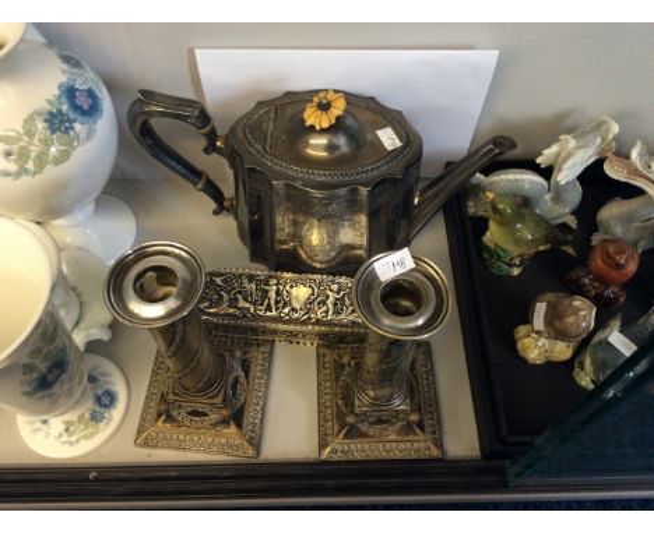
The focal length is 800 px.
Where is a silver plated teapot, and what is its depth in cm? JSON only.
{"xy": [315, 176], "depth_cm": 50.5}
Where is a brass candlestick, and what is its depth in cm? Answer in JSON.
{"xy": [189, 357], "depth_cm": 52.0}
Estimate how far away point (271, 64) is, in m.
0.555
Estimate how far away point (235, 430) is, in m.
0.544
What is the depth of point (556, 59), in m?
0.554
